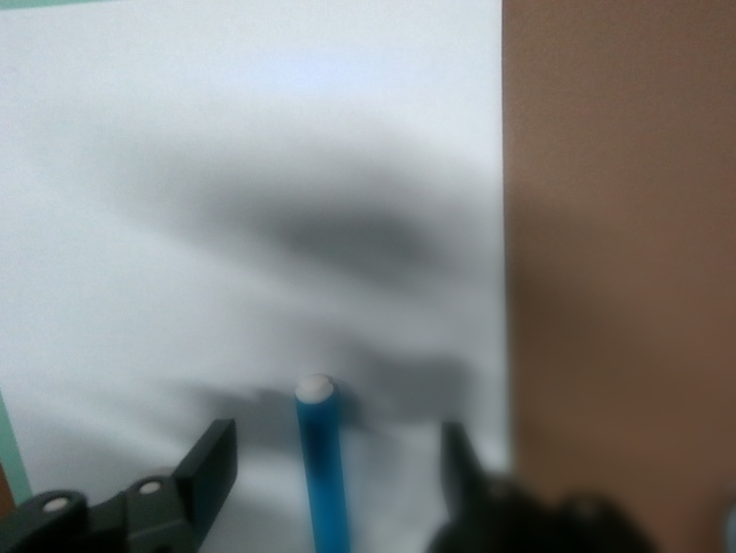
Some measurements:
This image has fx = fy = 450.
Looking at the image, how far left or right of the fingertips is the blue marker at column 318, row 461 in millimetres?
9 mm left
